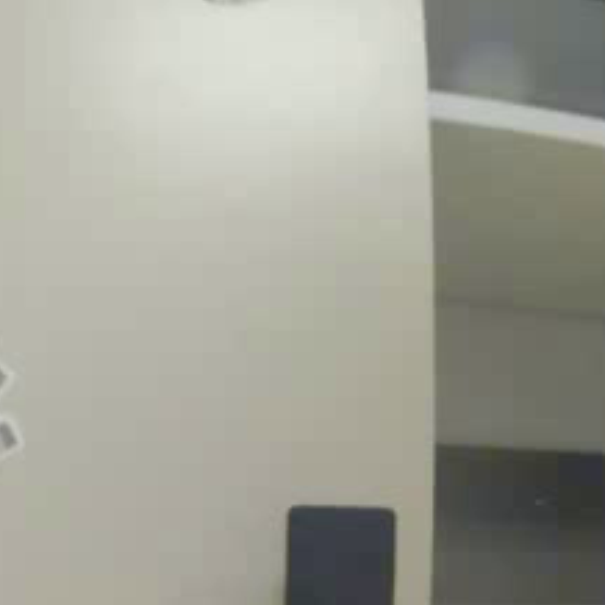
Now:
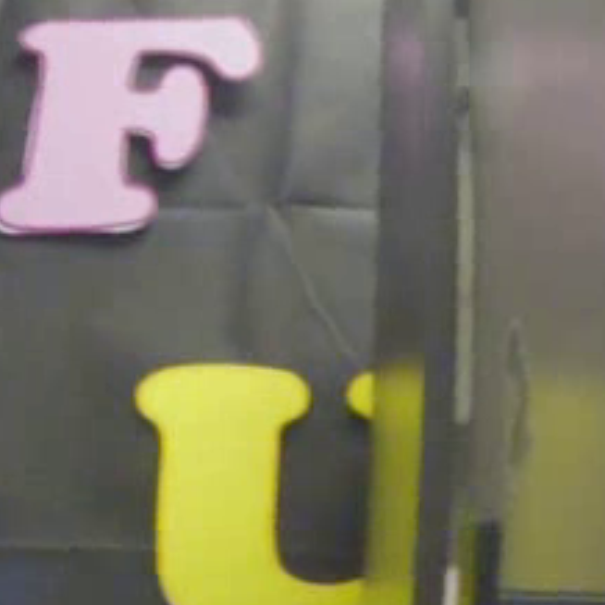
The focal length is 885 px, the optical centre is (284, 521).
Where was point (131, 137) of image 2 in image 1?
out of view
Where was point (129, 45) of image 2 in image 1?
out of view
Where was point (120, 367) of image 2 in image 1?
out of view
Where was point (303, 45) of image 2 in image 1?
out of view
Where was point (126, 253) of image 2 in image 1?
out of view
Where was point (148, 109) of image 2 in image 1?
out of view
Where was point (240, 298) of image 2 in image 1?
out of view
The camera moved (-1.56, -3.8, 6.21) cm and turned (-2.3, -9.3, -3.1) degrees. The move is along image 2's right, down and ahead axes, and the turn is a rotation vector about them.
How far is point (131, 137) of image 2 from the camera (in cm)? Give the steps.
Same point in image 1: out of view, so can't triangulate
Depth ≈ 66.8 cm
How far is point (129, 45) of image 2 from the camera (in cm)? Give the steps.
Same point in image 1: out of view, so can't triangulate
Depth ≈ 65.6 cm
